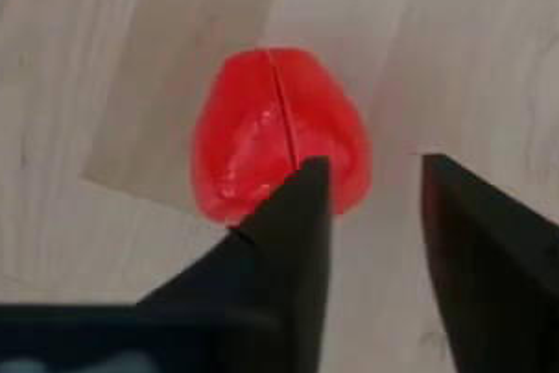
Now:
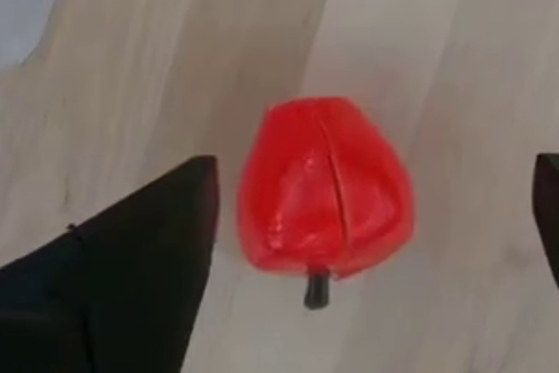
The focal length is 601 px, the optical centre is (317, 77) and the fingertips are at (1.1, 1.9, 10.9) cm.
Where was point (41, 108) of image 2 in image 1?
out of view
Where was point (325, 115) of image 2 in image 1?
[281, 65]
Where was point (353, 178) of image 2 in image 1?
[307, 129]
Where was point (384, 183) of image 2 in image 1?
[338, 134]
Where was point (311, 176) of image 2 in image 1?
[267, 127]
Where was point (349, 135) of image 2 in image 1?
[305, 86]
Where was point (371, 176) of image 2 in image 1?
[326, 127]
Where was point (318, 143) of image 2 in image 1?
[273, 94]
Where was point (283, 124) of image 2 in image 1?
[238, 75]
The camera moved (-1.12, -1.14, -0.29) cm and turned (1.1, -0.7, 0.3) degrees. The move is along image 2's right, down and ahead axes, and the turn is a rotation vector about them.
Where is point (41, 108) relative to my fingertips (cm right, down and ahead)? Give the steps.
Match in image 1: out of view, so can't triangulate
Depth ≈ 22.0 cm
Right of the camera = (x - centre x) · depth / focal length = (41 - 317) · 22.0 / 601 = -10.1 cm
Down from the camera = (y - centre y) · depth / focal length = (108 - 77) · 22.0 / 601 = 1.1 cm
From the fingertips = (right, down, depth) - fingertips = (-10.1, 1.1, 22.0) - (1.1, 1.9, 10.9) = (-11.2, -0.8, 11.1) cm
Between the fingers? no
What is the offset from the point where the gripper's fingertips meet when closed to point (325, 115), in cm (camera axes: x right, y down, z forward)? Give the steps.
Match in image 1: (281, 65)
Lens distortion: small
Without the rotation = (281, 65) rotated by (-1.1, 0.7, -0.3) degrees = (288, 77)
Shift in y = 77 - 115 = -38 px
Pixels from centre = 77 - 77 = 0 px
Depth = (focal length · move down - pixels from centre · move ahead) / shift = (601 · (-1.14) - 0 · (-0.29)) / (-38) = (-685.14 - 0) / (-38) = -685.14 / (-38) = 18.0 cm
Right of the camera = (x - centre x) · depth / focal length = (325 - 317) · 18.0 / 601 = 0.2 cm
Down from the camera = (y - centre y) · depth / focal length = (115 - 77) · 18.0 / 601 = 1.1 cm
From the fingertips = (right, down, depth) - fingertips = (0.2, 1.1, 18.0) - (1.1, 1.9, 10.9) = (-0.9, -0.8, 7.1) cm
Between the fingers? no
